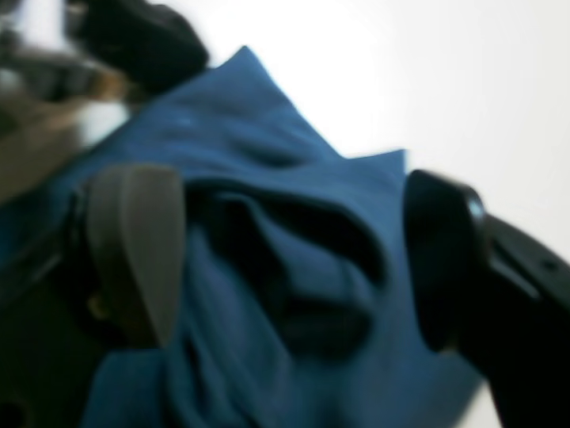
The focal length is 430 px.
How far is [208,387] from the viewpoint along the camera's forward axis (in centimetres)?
19.0

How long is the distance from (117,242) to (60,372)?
0.024 m

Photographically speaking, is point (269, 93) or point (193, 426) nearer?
point (193, 426)

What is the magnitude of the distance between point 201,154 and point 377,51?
0.407ft

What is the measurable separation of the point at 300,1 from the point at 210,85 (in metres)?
0.082

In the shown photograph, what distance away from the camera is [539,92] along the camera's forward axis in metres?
0.275

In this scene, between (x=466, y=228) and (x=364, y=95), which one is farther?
(x=364, y=95)

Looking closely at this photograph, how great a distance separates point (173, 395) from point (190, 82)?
148 mm

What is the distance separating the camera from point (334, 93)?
9.67 inches

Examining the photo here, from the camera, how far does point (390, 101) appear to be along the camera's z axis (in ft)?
0.827

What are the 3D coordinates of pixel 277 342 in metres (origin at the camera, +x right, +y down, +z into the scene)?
(-0.003, 0.061, 0.205)

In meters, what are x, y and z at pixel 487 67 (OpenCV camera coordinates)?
(0.126, -0.091, 0.271)

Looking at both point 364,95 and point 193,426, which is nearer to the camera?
point 193,426

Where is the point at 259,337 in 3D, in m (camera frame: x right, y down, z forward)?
(-0.012, 0.058, 0.204)

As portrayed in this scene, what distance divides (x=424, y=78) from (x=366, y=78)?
37 millimetres

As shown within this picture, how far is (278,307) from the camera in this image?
8.16 inches

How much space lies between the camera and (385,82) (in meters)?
0.254

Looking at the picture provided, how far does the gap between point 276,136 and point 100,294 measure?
0.157 metres

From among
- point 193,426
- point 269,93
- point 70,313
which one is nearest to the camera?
point 70,313

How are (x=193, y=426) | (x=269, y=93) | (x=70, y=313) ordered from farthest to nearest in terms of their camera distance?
1. (x=269, y=93)
2. (x=193, y=426)
3. (x=70, y=313)

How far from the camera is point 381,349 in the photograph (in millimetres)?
208

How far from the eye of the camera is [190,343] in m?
0.195

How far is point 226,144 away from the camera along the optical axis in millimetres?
222
